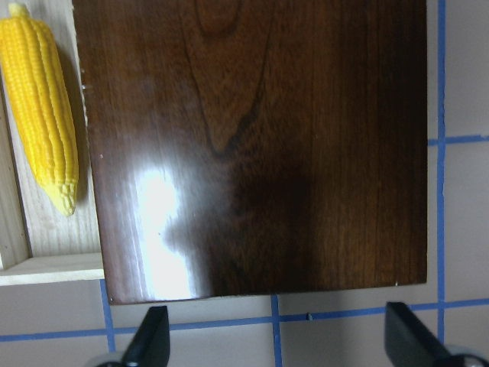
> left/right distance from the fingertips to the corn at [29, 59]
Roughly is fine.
Left: 9 inches
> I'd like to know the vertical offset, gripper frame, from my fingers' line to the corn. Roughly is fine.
Up: 6 inches
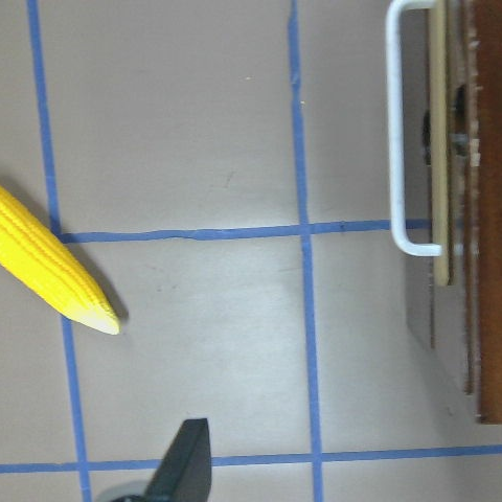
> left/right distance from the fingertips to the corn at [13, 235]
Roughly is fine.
Left: 11 inches
